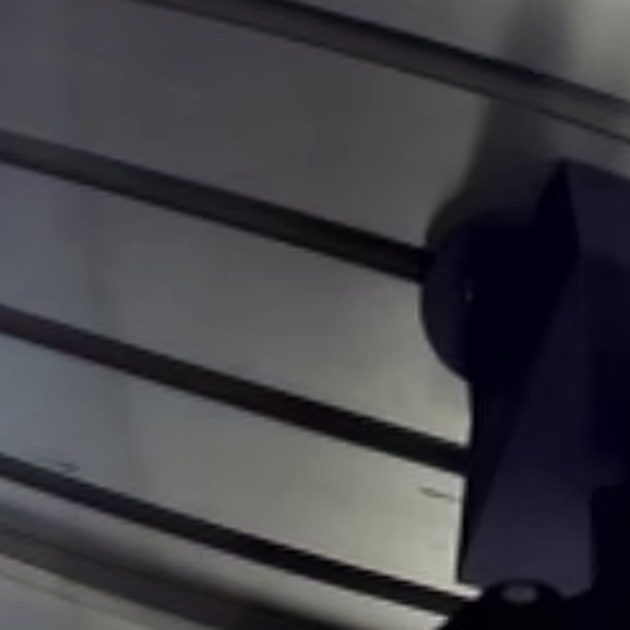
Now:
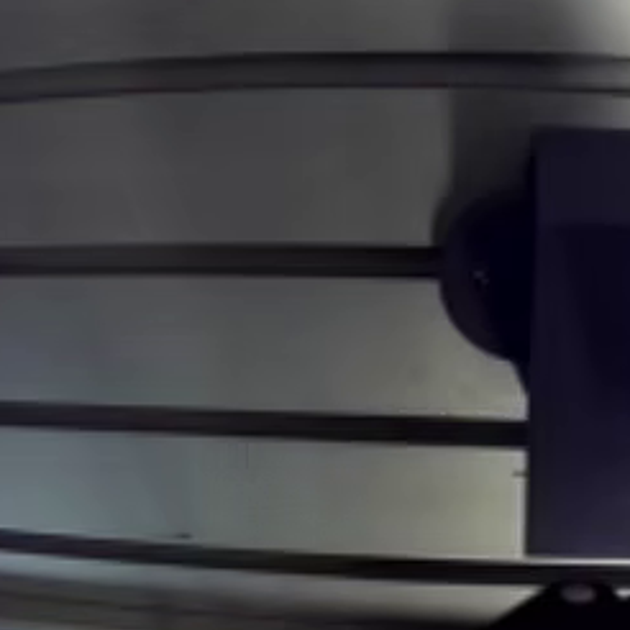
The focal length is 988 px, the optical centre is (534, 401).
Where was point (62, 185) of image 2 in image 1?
[56, 75]
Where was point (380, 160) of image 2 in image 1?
[389, 143]
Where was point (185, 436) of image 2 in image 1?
[104, 367]
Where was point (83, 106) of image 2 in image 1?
[104, 0]
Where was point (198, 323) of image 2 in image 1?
[152, 256]
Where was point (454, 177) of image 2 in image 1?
[458, 182]
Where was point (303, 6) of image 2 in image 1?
out of view
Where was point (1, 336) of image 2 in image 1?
out of view
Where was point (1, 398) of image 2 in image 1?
out of view
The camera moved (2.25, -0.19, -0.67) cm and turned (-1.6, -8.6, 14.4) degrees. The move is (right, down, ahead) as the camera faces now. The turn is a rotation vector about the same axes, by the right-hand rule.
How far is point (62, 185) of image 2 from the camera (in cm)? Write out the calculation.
Match in image 1: (56, 75)
Lens distortion: too large to triangulate
Depth ~ 23.5 cm
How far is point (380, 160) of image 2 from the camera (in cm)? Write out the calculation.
Match in image 1: (389, 143)
Lens distortion: too large to triangulate
Depth ~ 23.4 cm
